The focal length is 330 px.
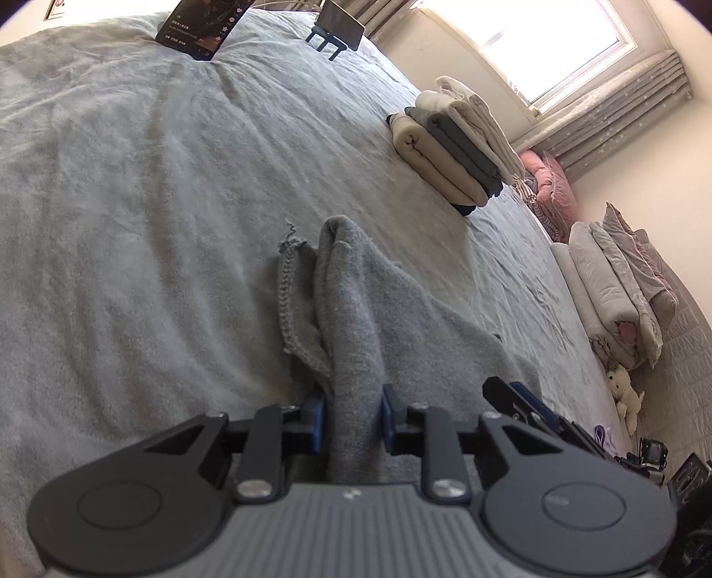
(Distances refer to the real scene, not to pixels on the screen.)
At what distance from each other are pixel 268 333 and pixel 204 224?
69 millimetres

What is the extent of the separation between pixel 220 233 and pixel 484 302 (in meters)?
0.330

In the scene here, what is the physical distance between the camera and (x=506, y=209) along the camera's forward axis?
944 millimetres

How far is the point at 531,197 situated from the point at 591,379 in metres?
1.581

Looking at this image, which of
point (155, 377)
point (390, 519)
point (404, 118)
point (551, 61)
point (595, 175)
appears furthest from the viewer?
point (595, 175)

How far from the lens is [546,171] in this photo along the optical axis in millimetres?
1894

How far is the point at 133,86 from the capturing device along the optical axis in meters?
0.157

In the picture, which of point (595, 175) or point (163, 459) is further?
point (595, 175)

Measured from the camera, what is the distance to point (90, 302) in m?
0.097

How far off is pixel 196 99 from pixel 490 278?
437 mm

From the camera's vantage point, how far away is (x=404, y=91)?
91.1 cm

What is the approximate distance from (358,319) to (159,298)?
91mm

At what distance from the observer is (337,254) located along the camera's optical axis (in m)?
0.173

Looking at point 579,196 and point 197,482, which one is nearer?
point 197,482

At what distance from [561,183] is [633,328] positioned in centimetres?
132.6

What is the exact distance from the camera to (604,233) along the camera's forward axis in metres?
1.191

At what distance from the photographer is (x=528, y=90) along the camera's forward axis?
77.02 inches

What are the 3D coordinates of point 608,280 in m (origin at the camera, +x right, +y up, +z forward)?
(1.071, 0.136, 1.078)

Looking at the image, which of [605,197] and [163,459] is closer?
[163,459]

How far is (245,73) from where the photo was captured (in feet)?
0.904

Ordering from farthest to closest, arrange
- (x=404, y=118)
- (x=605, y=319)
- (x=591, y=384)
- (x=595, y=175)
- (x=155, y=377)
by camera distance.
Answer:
(x=595, y=175), (x=605, y=319), (x=591, y=384), (x=404, y=118), (x=155, y=377)

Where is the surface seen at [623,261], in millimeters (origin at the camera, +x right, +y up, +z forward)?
(1207, 229, 1093)

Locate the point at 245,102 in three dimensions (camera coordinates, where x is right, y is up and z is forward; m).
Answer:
(-0.096, 0.192, 0.248)
